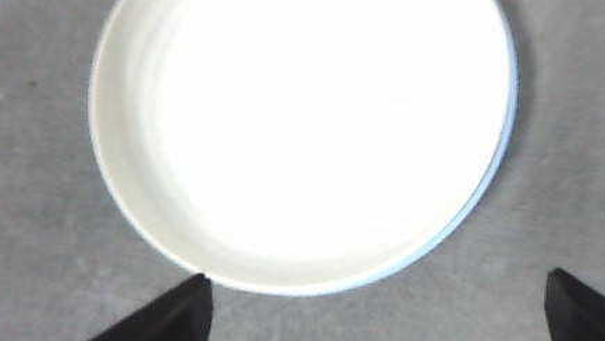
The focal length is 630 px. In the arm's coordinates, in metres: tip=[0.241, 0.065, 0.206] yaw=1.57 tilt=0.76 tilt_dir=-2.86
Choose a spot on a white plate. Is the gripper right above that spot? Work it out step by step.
White plate: at (299, 88)
Spot straight below the gripper: (476, 339)
Error right in the image ≈ -0.085 m
Error up in the image ≈ 0.127 m
Image right, in the arm's axes = (cos(yaw), sin(yaw)) = (cos(1.57), sin(1.57)) = (0.001, 1.000)
Image up, in the arm's axes = (-sin(yaw), cos(yaw)) = (-1.000, 0.001)
Move = error right × image right + error up × image up = -0.085 × (0.001, 1.000) + 0.127 × (-1.000, 0.001) = (-0.127, -0.085) m
Target = tip + move = (0.241, 0.065) + (-0.127, -0.085) = (0.114, -0.020) m
Length of the move = √((-0.127)² + (-0.085)²) = 0.153 m
Lined up (within 0.02 m)? 0.153 ≥ 0.02, so no
